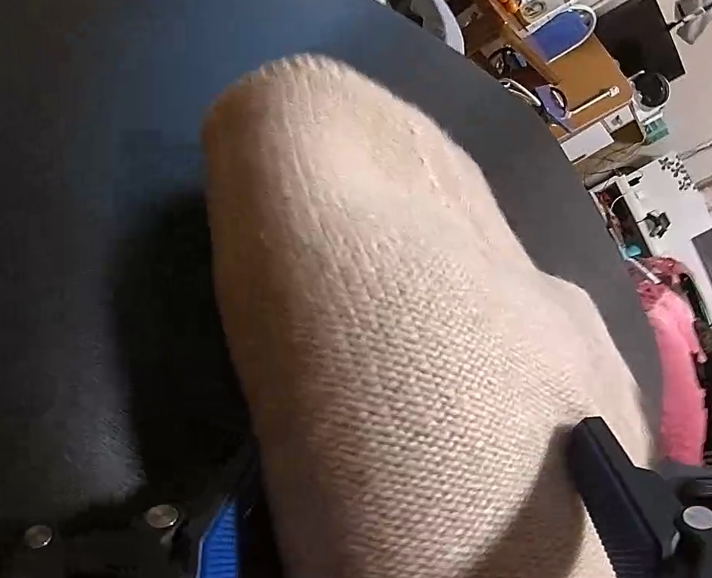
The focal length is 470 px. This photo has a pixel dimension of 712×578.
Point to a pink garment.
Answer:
(669,343)

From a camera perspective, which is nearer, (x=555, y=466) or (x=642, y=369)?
(x=555, y=466)

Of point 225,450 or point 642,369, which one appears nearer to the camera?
point 225,450

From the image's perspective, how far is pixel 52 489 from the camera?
88mm

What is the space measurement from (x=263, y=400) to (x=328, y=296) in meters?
0.027

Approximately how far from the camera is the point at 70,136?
0.133 m

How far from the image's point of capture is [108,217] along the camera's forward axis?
13.3 cm

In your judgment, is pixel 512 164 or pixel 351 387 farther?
pixel 512 164

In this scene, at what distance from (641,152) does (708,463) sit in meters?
2.928

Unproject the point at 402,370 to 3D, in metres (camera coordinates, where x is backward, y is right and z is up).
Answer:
(-0.092, 0.009, -0.016)

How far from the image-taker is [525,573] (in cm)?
8.1

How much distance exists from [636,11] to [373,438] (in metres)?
2.513

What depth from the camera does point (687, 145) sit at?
2.336 meters

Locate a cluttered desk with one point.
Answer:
(556, 17)

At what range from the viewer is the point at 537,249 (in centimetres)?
41.6

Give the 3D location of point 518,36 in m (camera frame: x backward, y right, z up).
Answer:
(-1.055, 0.406, 0.677)

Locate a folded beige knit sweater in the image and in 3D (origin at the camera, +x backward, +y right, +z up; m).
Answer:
(411, 373), at (-0.092, 0.011, -0.017)

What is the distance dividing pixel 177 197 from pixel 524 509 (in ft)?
0.474

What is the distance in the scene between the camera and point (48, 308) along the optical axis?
109 mm

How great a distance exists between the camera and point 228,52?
0.218 meters
